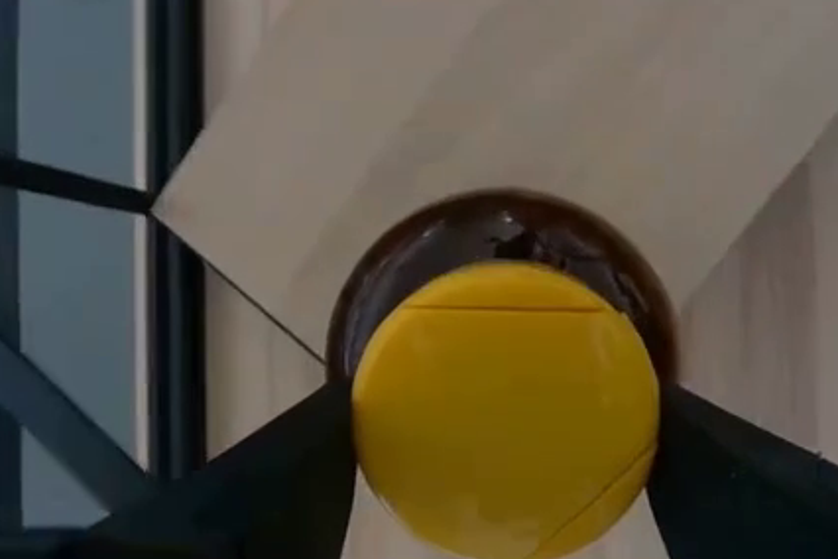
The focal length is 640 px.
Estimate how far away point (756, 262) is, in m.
0.256
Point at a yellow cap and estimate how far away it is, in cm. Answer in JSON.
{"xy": [508, 384], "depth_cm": 9.0}
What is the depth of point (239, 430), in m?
0.307
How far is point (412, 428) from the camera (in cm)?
9.3
